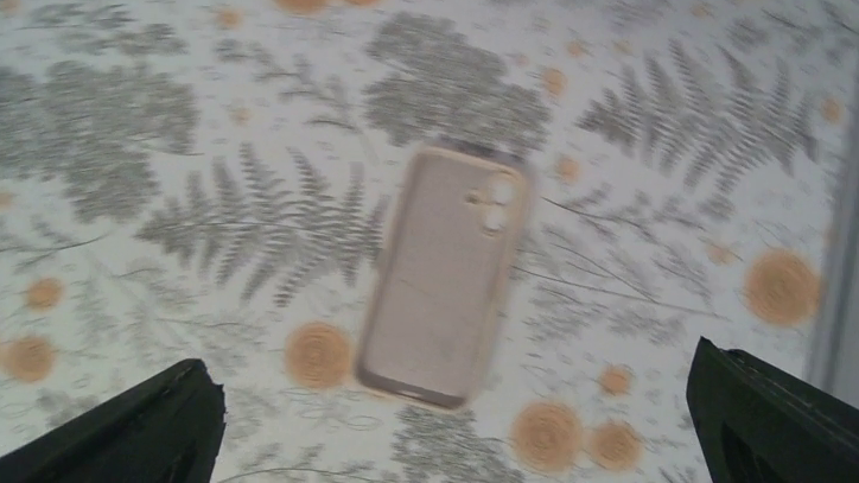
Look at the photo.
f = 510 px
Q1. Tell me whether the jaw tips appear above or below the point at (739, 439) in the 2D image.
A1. above

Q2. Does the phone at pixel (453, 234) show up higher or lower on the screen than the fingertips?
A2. higher

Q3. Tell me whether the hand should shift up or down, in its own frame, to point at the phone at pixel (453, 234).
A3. down

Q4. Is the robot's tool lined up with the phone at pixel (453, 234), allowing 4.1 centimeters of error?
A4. no

